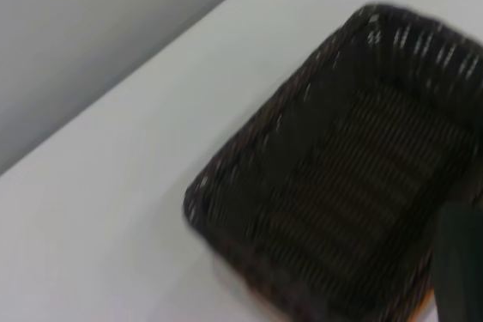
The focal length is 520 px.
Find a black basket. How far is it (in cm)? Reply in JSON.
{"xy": [364, 167], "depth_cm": 54.3}
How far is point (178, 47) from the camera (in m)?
0.698
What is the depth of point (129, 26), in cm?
73.5
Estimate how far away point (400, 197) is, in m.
0.519
